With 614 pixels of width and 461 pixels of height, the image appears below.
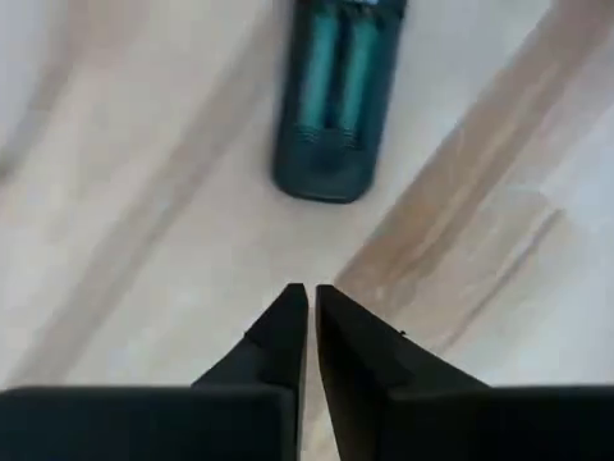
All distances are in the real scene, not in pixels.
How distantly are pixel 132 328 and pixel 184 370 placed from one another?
34 mm

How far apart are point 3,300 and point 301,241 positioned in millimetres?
151

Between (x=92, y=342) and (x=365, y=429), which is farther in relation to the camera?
(x=92, y=342)

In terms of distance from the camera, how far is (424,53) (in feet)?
0.706

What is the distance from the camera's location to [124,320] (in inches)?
7.93

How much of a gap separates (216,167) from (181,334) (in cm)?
8.7

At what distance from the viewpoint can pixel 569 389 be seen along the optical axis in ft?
0.127

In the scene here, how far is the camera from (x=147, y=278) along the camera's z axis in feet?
0.663

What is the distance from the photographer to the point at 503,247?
0.768 ft

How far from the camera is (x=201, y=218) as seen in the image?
20.5 centimetres

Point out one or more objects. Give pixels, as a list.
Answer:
- remote (337, 95)

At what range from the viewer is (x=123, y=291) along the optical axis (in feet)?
0.658

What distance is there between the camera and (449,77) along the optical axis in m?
0.219

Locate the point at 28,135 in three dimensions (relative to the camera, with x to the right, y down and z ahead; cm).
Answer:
(-13.4, -4.6, 18.9)

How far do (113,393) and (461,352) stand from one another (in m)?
0.229

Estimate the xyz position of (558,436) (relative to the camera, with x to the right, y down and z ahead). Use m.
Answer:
(0.022, 0.018, 0.037)

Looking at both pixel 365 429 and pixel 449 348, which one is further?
pixel 449 348
